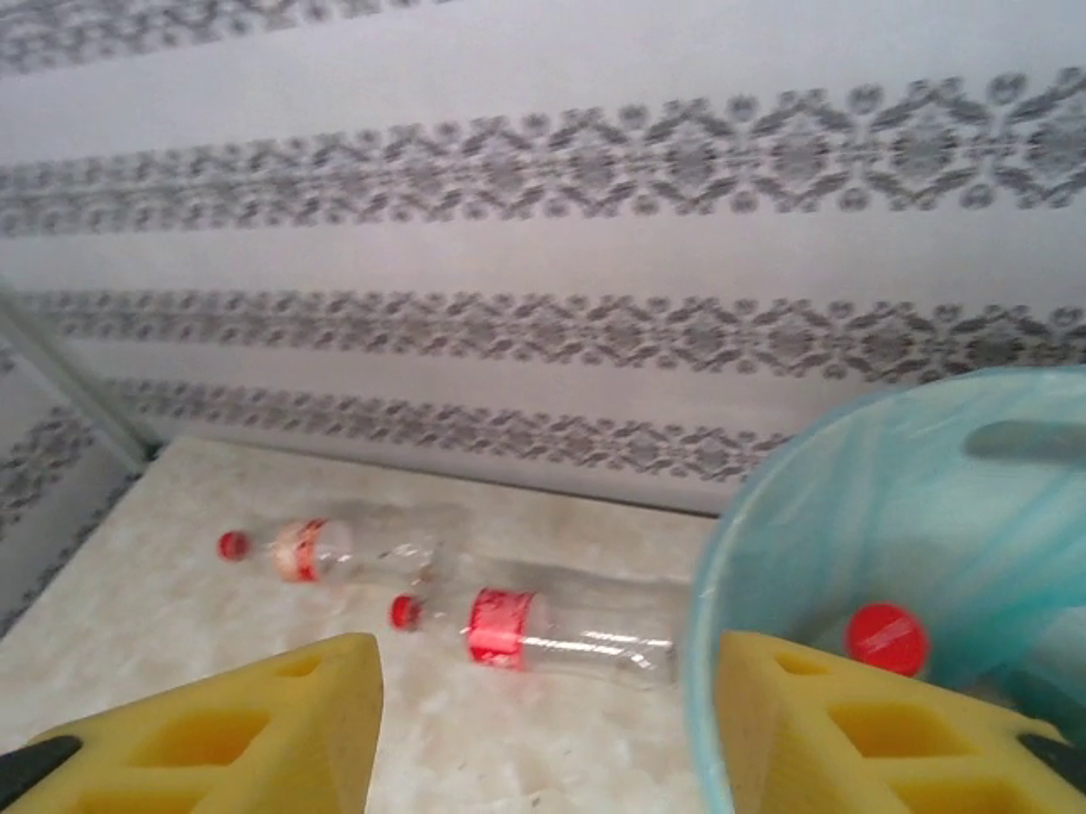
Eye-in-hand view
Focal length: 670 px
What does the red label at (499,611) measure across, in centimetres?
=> Around 4.6 centimetres, I'd say.
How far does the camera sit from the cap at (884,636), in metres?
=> Its depth is about 0.271 metres.
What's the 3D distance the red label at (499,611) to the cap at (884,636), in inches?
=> 12.3 inches or so.
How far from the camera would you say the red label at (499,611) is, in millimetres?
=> The depth is 524 millimetres.
